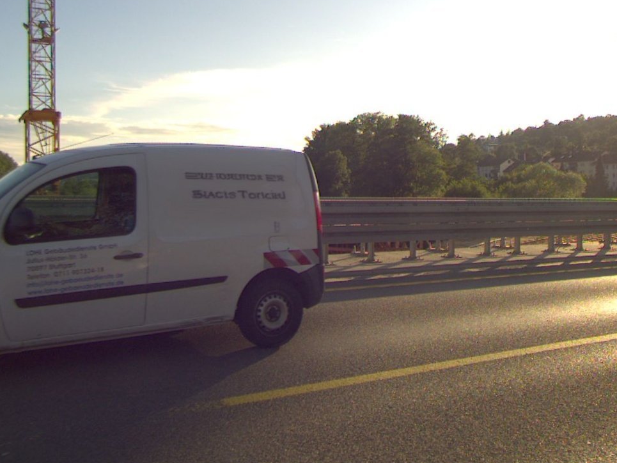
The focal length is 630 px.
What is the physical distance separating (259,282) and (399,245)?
1.67 m

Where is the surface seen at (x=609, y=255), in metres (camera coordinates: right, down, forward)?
(6.30, 0.48, 13.17)

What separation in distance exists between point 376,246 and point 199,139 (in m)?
2.07

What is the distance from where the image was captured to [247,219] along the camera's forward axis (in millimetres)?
5754

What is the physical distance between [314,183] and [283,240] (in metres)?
0.65

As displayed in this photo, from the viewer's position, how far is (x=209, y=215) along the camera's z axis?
554 centimetres

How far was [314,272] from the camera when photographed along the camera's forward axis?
5990 millimetres

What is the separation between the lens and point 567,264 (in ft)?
38.0

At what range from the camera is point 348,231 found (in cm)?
617

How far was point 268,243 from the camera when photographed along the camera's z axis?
5747 mm

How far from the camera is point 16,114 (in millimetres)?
46177

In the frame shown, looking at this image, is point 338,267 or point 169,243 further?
point 338,267

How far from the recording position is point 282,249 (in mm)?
5805

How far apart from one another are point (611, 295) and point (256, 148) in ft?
18.3

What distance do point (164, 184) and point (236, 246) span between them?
0.82 meters

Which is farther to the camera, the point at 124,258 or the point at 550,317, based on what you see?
the point at 550,317

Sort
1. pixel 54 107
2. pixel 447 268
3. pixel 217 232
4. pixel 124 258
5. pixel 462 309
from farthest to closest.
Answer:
pixel 54 107 > pixel 447 268 > pixel 462 309 > pixel 217 232 > pixel 124 258

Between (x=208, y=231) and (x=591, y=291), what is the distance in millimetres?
5964

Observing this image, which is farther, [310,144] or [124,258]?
[310,144]

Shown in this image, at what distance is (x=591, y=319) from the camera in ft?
23.1

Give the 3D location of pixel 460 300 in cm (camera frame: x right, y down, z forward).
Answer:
(190, 83, 797)

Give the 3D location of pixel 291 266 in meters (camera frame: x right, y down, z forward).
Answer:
(-0.16, 0.31, 5.88)

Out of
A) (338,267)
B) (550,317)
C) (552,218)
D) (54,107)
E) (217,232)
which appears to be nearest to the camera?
(217,232)
